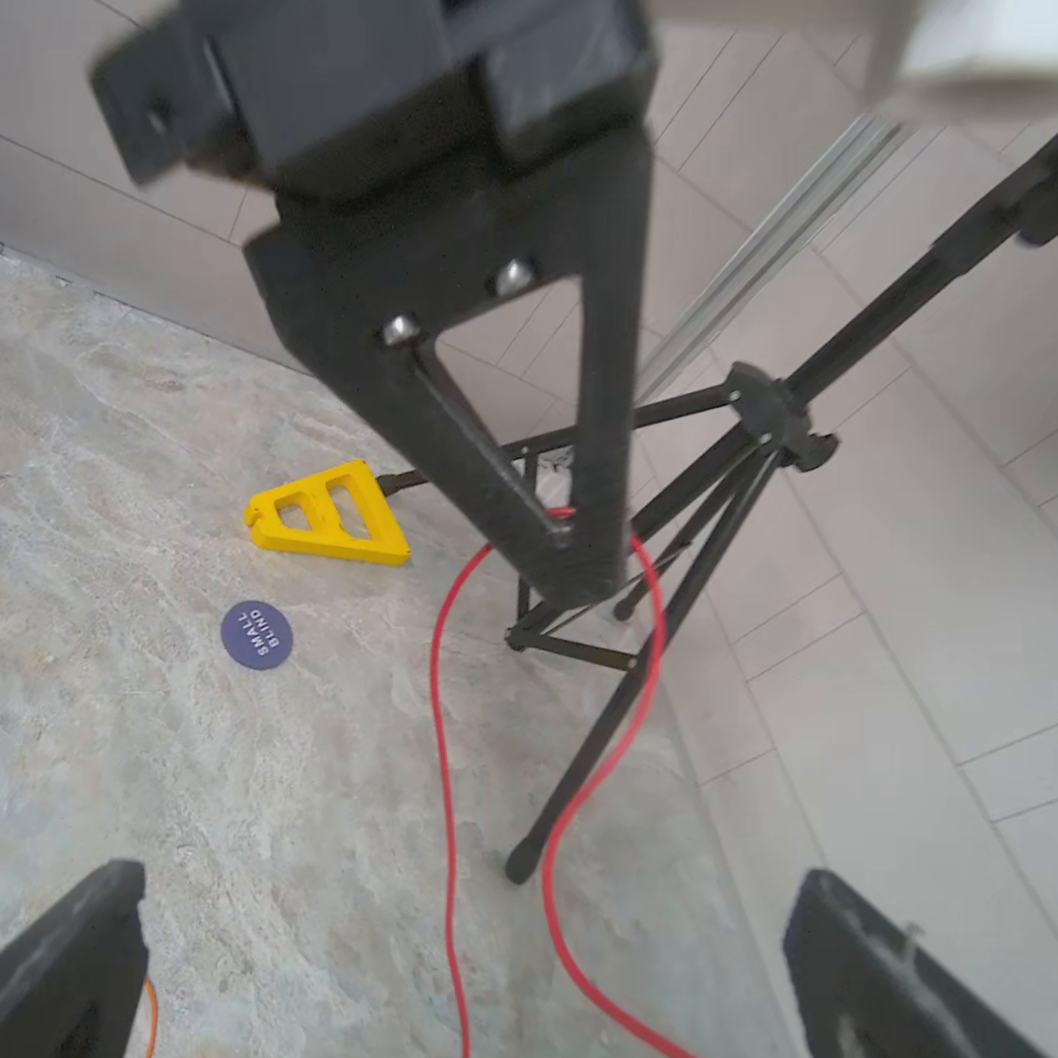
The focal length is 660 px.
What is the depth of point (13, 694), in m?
0.359
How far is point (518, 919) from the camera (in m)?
0.447
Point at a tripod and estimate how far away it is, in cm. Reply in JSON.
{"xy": [1033, 206], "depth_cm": 29.7}
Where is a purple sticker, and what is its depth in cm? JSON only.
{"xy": [259, 641], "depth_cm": 45.8}
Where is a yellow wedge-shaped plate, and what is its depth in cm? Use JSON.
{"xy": [324, 539], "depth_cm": 52.8}
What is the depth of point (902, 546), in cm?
54.1
